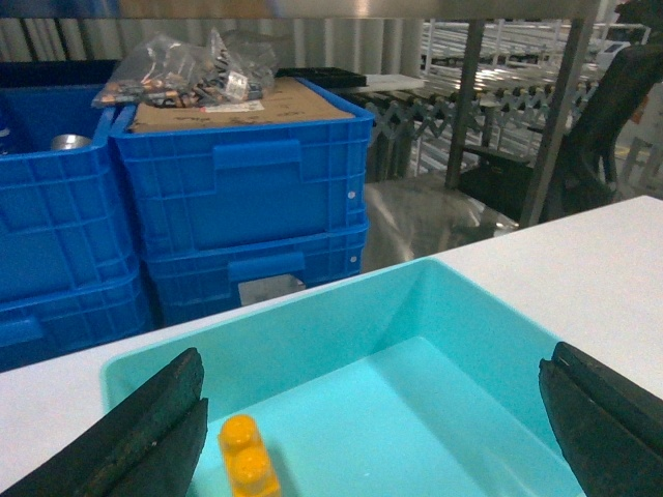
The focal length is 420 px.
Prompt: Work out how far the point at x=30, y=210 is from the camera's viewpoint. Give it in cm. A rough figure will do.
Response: About 42 cm from the camera.

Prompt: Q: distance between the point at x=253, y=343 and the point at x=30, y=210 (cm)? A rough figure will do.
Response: It comes to 27 cm.

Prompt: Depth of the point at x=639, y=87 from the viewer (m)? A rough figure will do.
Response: The camera is 1.22 m from the point at x=639, y=87.

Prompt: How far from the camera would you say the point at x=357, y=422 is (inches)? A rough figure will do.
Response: About 15 in.

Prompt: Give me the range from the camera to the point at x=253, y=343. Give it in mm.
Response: 365 mm from the camera.

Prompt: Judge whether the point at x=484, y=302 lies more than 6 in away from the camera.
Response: Yes

